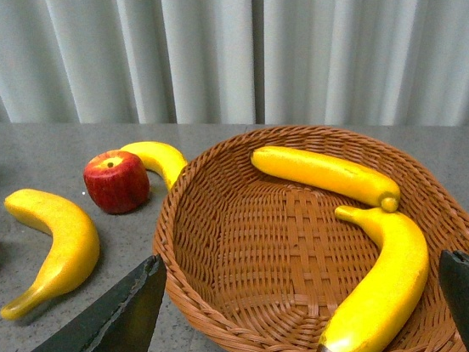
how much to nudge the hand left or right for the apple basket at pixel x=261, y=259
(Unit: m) Left: 0.012 m.
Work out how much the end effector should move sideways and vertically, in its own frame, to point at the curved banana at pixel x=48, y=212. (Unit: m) Left: 0.223 m / down: 0.121 m.
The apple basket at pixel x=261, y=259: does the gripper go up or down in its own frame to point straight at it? Down.
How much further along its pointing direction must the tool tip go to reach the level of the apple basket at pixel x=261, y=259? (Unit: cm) 16.0 cm.
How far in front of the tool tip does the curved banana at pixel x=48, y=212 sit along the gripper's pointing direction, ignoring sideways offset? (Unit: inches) 7.8 in.
